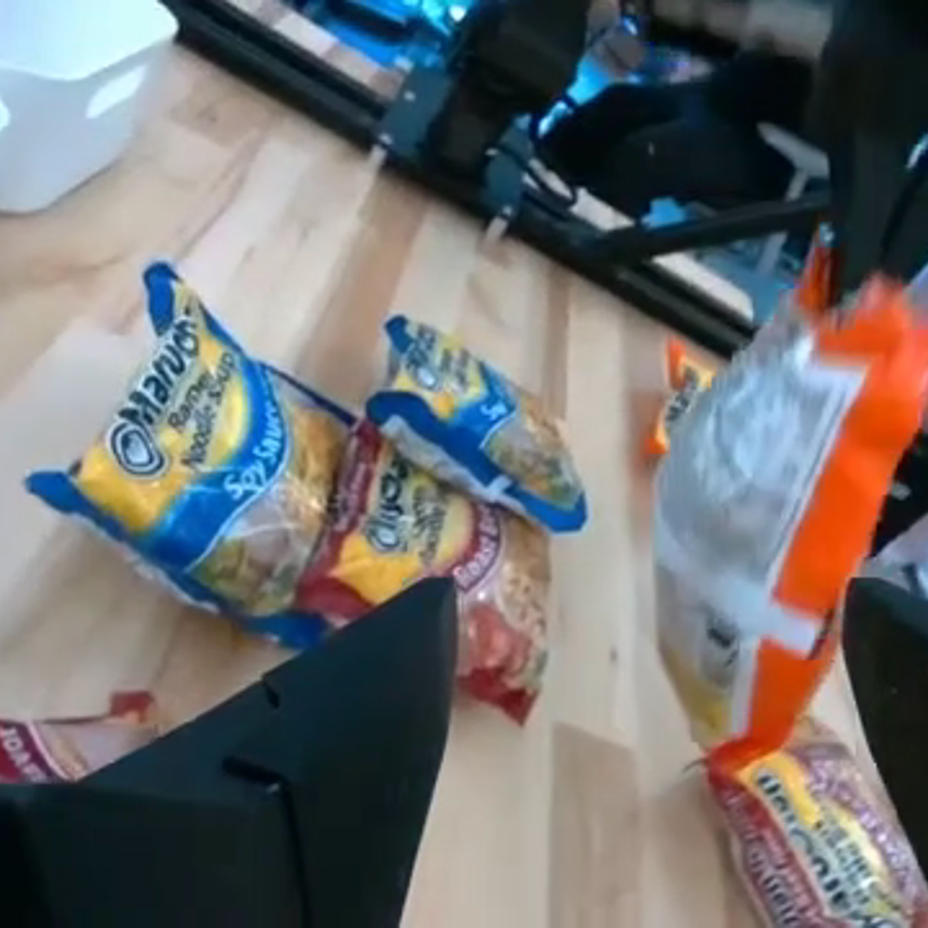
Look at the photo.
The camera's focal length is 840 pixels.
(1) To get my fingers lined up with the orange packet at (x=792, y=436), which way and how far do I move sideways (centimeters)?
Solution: Right 4.5 cm.
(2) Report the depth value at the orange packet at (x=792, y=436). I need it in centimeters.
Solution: 21.4 cm.
